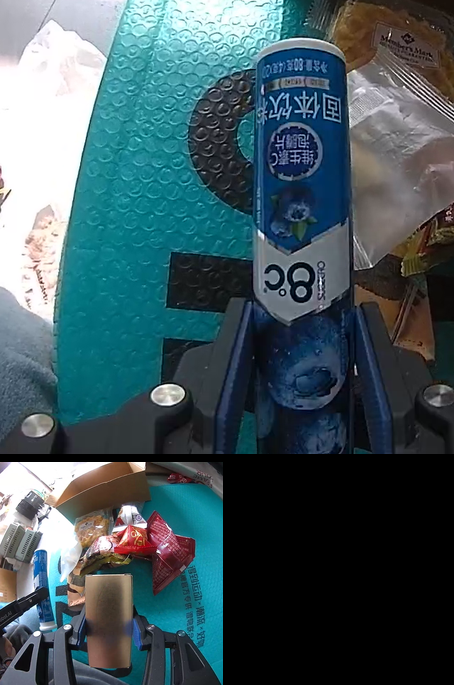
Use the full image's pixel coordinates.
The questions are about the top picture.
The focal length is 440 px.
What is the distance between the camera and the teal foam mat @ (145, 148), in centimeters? ~19.9 cm
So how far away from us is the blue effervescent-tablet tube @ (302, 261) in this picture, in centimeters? ~10.7 cm
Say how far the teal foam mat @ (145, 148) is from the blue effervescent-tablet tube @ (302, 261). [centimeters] ~11.8 cm
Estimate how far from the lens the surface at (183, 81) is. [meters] ~0.210 m
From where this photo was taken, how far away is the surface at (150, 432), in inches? ~2.8 in
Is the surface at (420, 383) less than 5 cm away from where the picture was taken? no
